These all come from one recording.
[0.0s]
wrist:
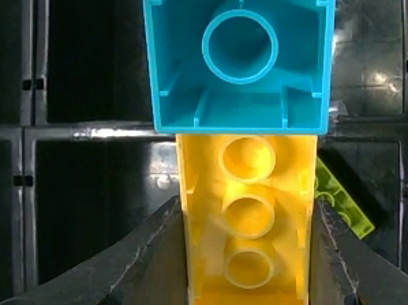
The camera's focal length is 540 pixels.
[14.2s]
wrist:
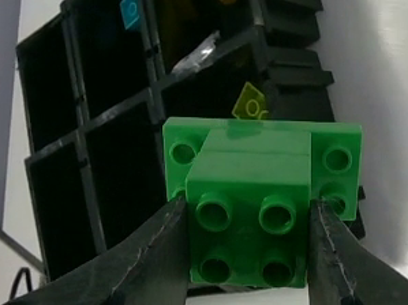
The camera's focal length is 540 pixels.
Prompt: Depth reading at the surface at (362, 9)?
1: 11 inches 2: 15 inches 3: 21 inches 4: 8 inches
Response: 2

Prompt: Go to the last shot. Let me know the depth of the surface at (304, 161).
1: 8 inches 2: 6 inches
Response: 2

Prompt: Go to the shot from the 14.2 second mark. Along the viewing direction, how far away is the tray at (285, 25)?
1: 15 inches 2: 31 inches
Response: 1

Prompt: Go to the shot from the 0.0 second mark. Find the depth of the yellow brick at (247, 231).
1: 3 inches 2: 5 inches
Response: 2

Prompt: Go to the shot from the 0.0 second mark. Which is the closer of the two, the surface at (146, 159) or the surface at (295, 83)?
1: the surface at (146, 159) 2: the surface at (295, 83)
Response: 2

